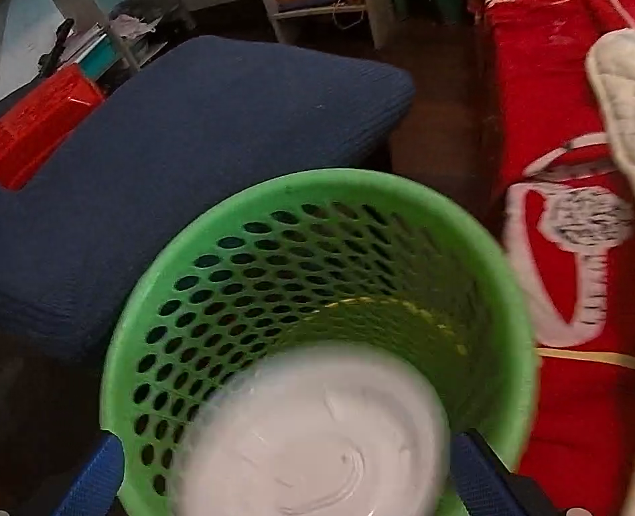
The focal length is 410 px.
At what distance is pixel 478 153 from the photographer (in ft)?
2.92

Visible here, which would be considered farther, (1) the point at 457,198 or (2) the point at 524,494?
(1) the point at 457,198

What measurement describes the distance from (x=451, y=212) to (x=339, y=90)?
0.692 feet

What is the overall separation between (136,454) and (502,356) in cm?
22.6

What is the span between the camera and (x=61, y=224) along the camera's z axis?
1.215 ft

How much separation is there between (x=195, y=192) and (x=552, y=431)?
314 mm

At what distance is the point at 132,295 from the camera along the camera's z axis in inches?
10.88

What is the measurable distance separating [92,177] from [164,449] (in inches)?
12.17

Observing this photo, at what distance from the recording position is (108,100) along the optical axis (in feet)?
1.72

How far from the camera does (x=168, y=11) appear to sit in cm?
171.7

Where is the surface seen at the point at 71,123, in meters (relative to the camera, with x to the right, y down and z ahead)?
(-0.399, -0.240, 0.576)

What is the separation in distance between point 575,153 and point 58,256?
17.25 inches

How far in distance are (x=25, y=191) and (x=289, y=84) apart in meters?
0.37

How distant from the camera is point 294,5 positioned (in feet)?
4.07

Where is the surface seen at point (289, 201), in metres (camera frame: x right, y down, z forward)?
(-0.020, -0.041, 0.297)

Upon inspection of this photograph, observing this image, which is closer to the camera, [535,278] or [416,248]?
[535,278]

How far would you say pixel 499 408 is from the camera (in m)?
0.18

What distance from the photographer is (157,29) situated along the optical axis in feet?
5.57

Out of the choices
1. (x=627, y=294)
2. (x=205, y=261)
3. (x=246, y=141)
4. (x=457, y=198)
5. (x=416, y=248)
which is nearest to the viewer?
(x=627, y=294)

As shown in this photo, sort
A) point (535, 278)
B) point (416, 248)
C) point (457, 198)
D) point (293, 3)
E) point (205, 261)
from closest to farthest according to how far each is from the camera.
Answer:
1. point (535, 278)
2. point (416, 248)
3. point (205, 261)
4. point (457, 198)
5. point (293, 3)

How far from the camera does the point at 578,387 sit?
0.535 feet

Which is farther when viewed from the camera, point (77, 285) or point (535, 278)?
point (77, 285)

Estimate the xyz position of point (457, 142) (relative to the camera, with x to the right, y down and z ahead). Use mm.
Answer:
(335, -283, 924)
